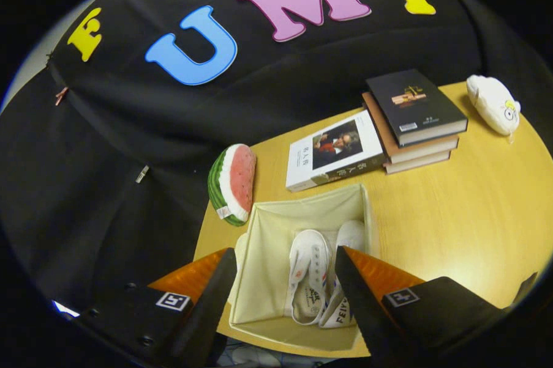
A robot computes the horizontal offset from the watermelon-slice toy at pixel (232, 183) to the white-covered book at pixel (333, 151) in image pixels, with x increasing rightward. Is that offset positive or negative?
positive
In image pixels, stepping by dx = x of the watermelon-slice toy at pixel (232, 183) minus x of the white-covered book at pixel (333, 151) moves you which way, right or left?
left
